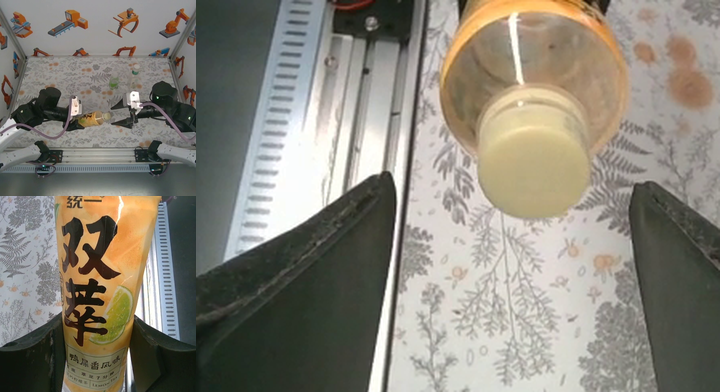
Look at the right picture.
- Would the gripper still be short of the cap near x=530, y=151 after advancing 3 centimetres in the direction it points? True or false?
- false
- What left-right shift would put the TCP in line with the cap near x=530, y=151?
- 0.4 centimetres to the right
